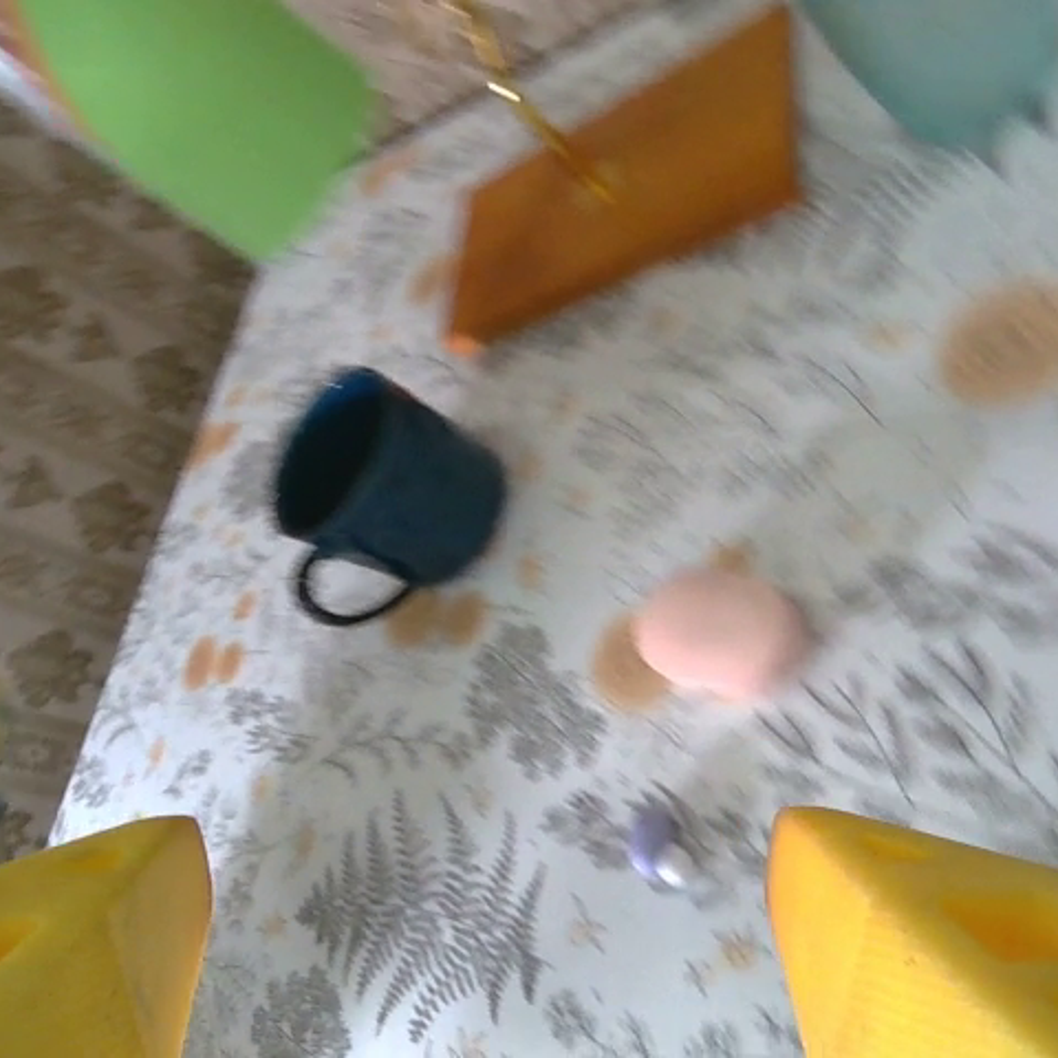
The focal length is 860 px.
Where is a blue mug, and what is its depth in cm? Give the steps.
Location: (386, 486)
Opposite edges: (304, 608), (441, 416)
Apparent span = √((441 - 304)² + (608 - 416)²) = 236 px
Physical span ≈ 10.9 cm
Distance = focal length × physical span / apparent span = 860 × 10.9 / 236 = 39.7 cm
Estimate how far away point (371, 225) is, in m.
0.67
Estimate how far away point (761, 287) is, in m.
0.37
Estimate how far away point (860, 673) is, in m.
0.28
